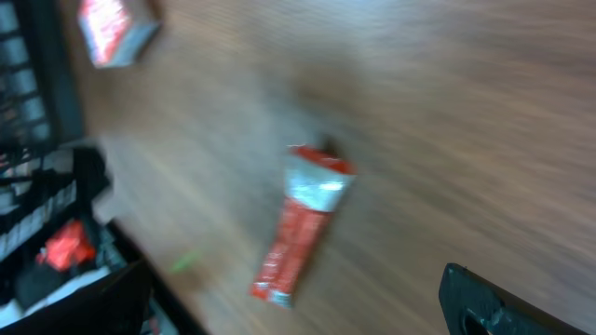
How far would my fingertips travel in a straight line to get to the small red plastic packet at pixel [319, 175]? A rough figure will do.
Something like 8 centimeters.

